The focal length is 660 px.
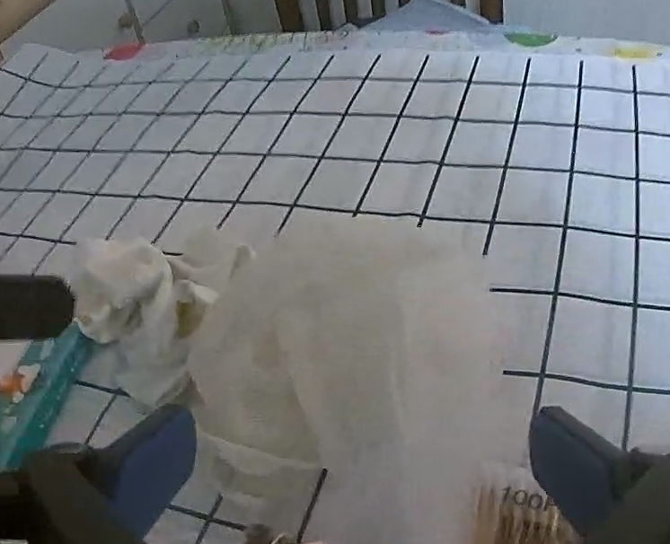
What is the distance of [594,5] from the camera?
1068 mm

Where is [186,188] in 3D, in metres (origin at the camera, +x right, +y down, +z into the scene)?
(-0.096, -0.054, 0.424)

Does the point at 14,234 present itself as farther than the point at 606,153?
Yes

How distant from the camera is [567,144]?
0.381 meters

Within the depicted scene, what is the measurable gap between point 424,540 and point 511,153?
249mm

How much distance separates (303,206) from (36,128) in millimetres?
298

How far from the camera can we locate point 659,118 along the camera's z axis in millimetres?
383

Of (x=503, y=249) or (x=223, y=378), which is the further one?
(x=503, y=249)

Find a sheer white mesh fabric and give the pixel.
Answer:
(373,331)

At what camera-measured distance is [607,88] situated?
417mm

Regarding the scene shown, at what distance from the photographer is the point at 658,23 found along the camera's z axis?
105.0cm

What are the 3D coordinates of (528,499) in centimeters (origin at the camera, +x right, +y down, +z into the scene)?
(6.5, 7.7, 21.1)

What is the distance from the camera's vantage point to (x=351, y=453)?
0.239 metres

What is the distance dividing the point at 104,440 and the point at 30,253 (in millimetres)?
175

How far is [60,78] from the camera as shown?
59.4 cm

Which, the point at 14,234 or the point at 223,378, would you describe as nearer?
the point at 223,378

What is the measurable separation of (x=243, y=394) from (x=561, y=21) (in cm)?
108.4

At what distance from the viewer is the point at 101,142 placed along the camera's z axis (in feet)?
1.611
